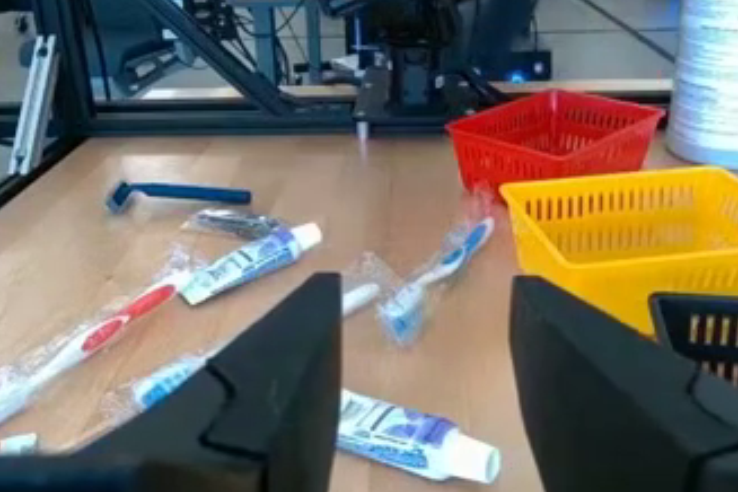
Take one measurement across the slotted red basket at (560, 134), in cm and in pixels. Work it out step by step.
Real span ≈ 16.6 cm
Opposite edges: (457, 155), (659, 118)
Span in the image = √((659 − 457)² + (155 − 118)²) = 205 px
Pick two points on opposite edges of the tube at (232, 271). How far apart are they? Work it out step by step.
Real span ≈ 10.3 cm
Opposite edges: (183, 296), (319, 229)
Span in the image = √((319 − 183)² + (296 − 229)²) = 152 px
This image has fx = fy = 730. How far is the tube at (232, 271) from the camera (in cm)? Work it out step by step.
Distance from the camera = focal length × real span / span in the image = 730 × 10.3 / 152 = 49.5 cm
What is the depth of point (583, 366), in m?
0.08
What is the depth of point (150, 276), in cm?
49.5
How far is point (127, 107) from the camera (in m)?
0.81
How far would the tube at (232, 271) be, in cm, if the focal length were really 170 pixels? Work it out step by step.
Distance from the camera = focal length × real span / span in the image = 170 × 10.3 / 152 = 11.5 cm
